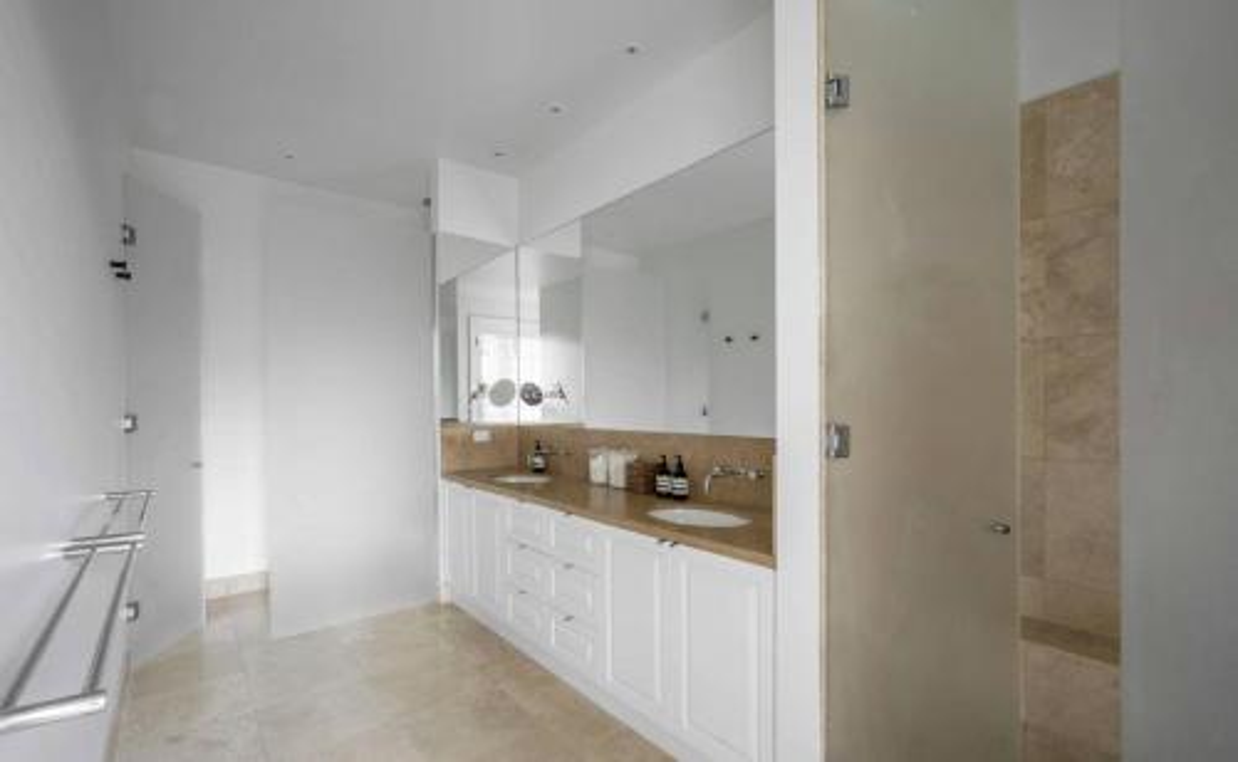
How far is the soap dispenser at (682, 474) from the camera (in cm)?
249.4
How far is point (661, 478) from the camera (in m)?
2.553
